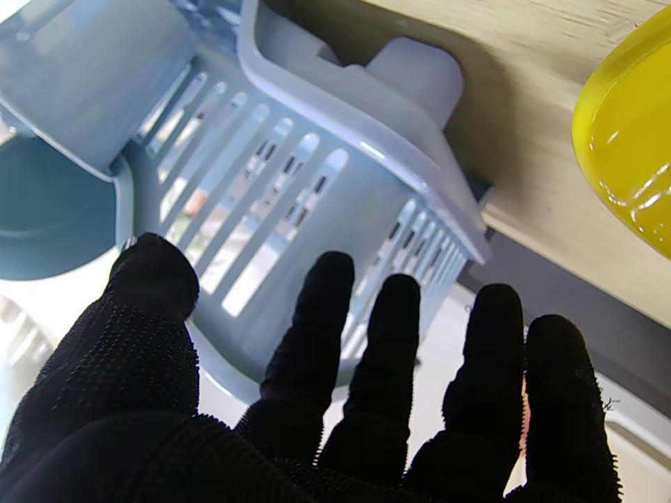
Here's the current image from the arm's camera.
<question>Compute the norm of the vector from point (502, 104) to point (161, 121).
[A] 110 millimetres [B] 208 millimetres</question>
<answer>B</answer>
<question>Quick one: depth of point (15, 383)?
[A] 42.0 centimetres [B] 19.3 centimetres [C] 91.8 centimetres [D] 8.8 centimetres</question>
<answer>C</answer>
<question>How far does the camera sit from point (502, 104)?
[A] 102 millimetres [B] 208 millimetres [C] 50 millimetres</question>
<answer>B</answer>
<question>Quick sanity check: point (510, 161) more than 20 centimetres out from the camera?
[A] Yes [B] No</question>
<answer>A</answer>
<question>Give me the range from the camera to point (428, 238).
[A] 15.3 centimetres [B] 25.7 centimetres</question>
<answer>B</answer>
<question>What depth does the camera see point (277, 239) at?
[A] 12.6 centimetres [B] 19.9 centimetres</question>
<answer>B</answer>
